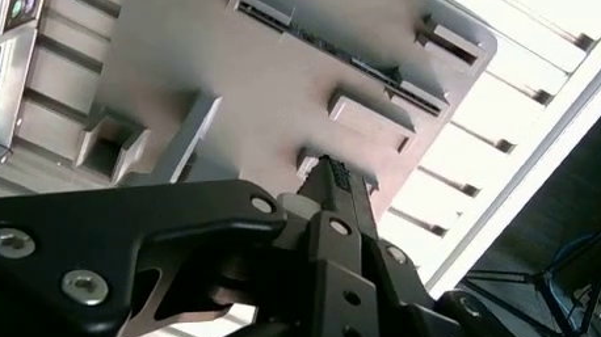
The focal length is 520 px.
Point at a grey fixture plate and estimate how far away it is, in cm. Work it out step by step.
Position in the image: (183, 43)
Opposite edges: (123, 13), (451, 115)
Size in pixels = sqrt((451 - 123)**2 + (115 - 13)**2) = 343 px
True size ~ 21.2 cm
Depth = focal length * true size / size in pixels = 520 * 21.2 / 343 = 32.1 cm
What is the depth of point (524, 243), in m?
1.39
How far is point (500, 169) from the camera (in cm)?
37.0
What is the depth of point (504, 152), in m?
0.36
